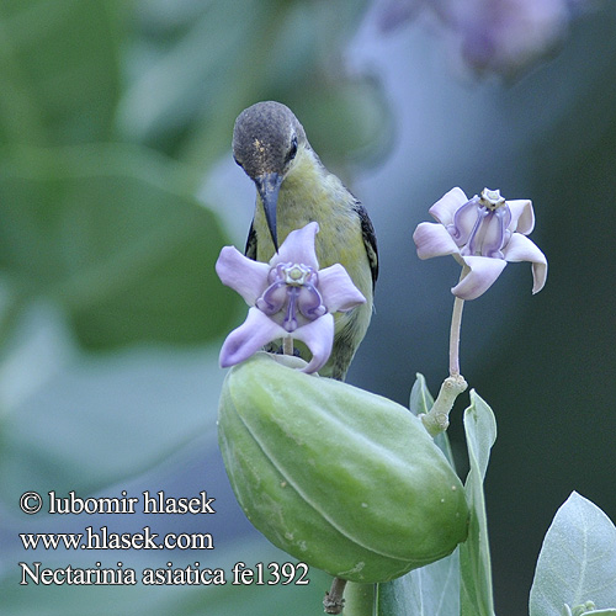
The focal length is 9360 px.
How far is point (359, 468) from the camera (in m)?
1.897
